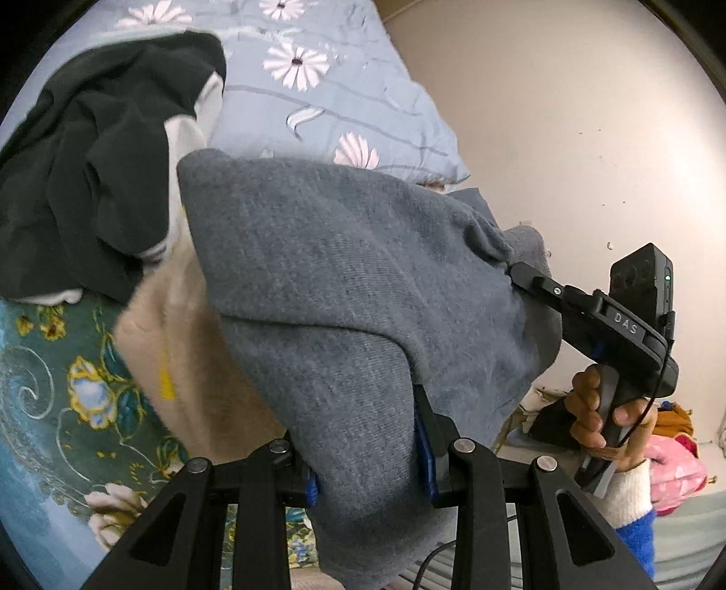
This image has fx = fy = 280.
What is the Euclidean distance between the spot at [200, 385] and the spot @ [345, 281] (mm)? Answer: 139 mm
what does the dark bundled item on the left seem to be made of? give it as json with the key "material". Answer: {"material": "fabric"}
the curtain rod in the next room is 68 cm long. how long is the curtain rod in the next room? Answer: 68 cm
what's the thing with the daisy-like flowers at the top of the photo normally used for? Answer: it looks like bedding, which is used for sleeping or resting on.
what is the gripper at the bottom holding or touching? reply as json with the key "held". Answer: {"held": "grey cloth"}
